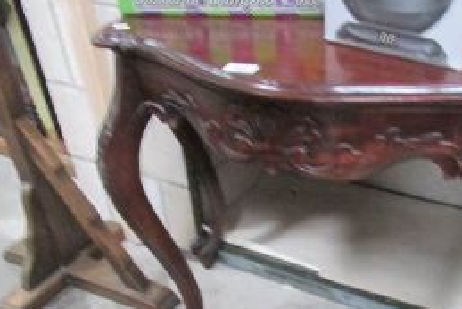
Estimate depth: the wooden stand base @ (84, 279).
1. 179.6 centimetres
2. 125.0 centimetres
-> 1
